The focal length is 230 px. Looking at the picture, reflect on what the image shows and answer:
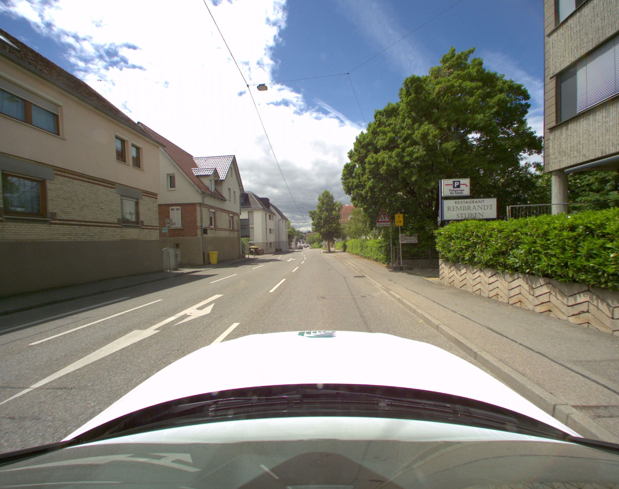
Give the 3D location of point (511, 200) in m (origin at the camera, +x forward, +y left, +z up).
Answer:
(11.95, -10.19, 2.19)

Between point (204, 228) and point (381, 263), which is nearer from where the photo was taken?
point (381, 263)

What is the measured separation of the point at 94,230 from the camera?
10145 mm

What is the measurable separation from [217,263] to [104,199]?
10056mm

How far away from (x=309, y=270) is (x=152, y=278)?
8071 mm

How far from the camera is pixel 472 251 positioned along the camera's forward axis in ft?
20.3

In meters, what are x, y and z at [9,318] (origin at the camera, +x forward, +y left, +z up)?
(5.40, 7.10, -1.74)

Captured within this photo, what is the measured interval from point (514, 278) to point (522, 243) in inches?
35.2

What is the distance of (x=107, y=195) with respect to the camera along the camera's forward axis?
10800mm

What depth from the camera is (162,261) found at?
14.4m

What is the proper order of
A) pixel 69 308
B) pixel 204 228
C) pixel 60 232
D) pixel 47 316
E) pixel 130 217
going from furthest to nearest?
pixel 204 228
pixel 130 217
pixel 60 232
pixel 69 308
pixel 47 316

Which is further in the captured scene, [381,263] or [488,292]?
[381,263]

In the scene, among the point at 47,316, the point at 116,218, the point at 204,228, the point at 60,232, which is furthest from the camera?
the point at 204,228

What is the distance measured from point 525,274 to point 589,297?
1.12 meters

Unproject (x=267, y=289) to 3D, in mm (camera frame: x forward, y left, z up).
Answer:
(7969, 1582, -1575)

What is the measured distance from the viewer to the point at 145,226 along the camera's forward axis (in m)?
13.1

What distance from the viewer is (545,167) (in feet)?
25.8

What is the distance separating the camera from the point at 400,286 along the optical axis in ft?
25.4

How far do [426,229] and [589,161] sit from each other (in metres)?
5.79

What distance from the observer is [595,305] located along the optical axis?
3451 millimetres

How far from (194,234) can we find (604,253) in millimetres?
21129

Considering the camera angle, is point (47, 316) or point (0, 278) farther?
point (0, 278)

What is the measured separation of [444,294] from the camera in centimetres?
624
